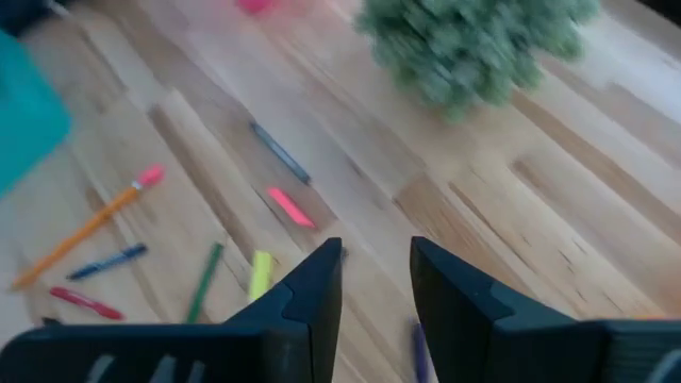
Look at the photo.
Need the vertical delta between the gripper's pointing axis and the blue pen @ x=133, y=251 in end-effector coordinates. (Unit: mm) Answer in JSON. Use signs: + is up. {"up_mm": -113}
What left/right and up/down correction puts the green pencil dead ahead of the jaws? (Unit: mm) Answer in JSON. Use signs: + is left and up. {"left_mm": 147, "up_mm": -150}
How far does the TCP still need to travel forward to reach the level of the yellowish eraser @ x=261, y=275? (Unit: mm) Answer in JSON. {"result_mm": 150}
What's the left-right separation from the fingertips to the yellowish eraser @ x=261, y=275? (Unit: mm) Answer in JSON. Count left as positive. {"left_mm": 83}
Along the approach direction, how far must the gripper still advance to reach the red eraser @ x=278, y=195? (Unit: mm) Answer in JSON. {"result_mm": 183}
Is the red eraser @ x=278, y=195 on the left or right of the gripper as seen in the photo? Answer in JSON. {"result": "left"}
